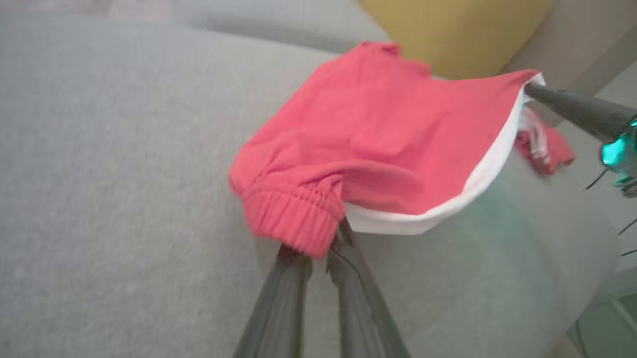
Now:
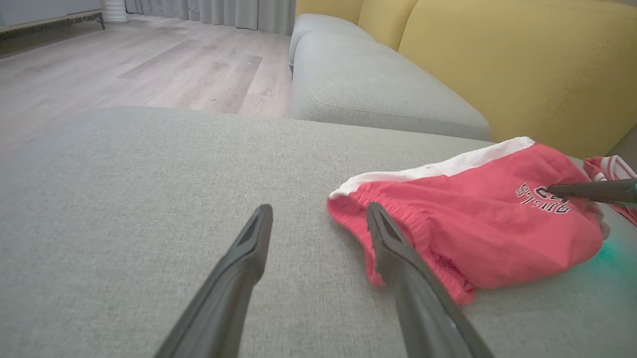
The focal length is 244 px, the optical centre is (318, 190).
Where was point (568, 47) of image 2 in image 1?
out of view
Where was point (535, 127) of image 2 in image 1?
[437, 54]
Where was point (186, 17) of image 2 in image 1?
out of view
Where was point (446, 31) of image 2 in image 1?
out of view
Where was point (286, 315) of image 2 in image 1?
[188, 272]
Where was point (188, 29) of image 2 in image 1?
out of view
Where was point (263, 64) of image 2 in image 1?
out of view
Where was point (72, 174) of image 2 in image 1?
out of view
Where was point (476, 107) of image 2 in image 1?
[386, 31]
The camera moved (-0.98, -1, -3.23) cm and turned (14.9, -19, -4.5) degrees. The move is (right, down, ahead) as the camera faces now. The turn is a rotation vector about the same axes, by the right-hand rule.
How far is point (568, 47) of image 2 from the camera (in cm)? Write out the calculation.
Match in image 1: out of view, so can't triangulate
Estimated depth ~ 54.5 cm
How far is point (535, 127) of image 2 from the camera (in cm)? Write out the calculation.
Match in image 1: (437, 54)
Lens distortion: too large to triangulate
Estimated depth ~ 62.7 cm
